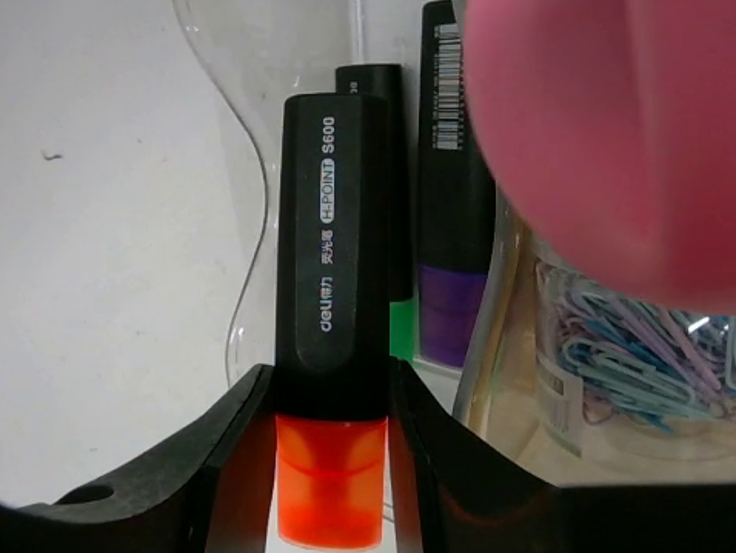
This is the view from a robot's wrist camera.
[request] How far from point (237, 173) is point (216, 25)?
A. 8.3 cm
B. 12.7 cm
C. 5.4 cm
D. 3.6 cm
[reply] C.
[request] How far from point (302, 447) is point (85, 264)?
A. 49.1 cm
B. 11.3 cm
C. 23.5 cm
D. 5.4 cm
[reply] C.
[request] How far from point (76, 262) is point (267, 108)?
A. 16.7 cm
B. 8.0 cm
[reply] A.
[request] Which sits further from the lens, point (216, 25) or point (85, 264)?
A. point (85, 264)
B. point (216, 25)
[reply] A.
